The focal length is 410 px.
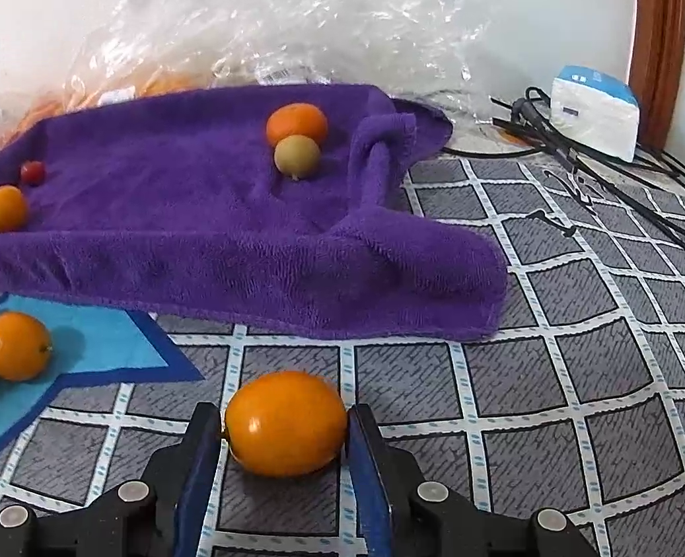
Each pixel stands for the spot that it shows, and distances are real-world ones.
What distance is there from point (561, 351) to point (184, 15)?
443 millimetres

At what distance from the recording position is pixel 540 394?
0.13 meters

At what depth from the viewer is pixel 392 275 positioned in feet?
0.48

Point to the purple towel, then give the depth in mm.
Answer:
[176,232], 146 mm

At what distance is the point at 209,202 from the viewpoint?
219 mm

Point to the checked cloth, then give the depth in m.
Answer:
(573, 423), 0.123 m

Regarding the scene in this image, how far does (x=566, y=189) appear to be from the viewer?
247 mm

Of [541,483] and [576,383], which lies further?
[576,383]

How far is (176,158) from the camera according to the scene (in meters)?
0.27

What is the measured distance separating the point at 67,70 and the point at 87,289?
43.8cm

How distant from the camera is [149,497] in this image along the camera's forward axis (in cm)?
6.5

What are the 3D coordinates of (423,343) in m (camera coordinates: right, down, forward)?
(0.032, 0.025, 0.154)

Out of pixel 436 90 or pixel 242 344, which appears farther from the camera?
pixel 436 90

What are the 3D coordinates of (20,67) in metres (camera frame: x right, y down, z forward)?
(-0.428, -0.312, 0.376)

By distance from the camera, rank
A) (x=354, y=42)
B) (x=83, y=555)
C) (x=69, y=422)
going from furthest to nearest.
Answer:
(x=354, y=42) → (x=69, y=422) → (x=83, y=555)

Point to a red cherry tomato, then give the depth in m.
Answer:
(32,172), 0.253 m

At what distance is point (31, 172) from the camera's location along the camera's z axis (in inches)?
9.92

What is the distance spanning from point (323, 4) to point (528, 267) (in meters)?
0.32

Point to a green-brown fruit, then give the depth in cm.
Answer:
[296, 157], 22.8 cm

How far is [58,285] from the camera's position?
16.2 centimetres

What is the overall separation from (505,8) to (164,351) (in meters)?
0.49

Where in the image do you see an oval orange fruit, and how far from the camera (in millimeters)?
(285, 423), 99 millimeters
